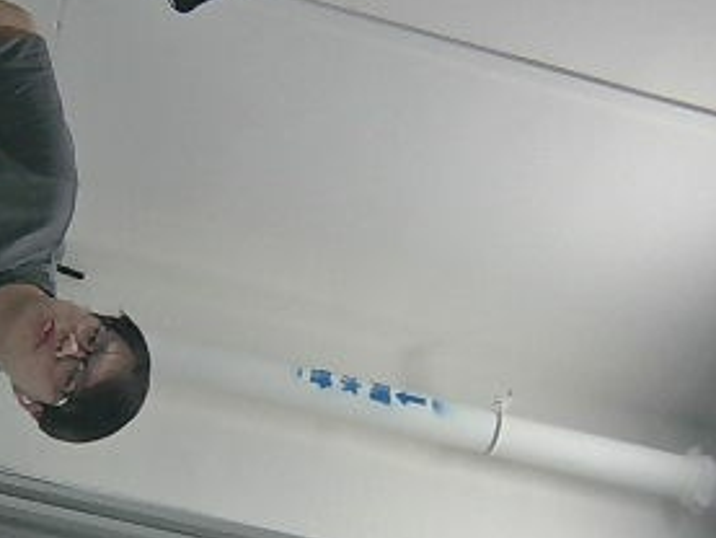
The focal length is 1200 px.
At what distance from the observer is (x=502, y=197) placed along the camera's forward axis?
117.13 inches

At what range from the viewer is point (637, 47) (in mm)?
2740

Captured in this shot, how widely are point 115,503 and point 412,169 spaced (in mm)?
2189

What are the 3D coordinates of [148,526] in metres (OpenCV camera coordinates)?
(-0.139, 0.172, 0.785)

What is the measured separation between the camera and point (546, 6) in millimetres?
2674

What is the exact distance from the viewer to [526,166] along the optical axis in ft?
9.595

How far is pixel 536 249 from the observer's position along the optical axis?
3.078 metres

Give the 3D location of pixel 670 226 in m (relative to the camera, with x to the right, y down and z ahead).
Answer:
(0.750, -0.097, 3.041)

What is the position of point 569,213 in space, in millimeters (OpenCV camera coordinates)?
(507, -129, 3013)

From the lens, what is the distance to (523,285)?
3.148m

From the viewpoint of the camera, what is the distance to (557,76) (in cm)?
277.4

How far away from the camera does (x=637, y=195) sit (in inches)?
117.23

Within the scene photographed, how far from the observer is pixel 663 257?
10.160 feet
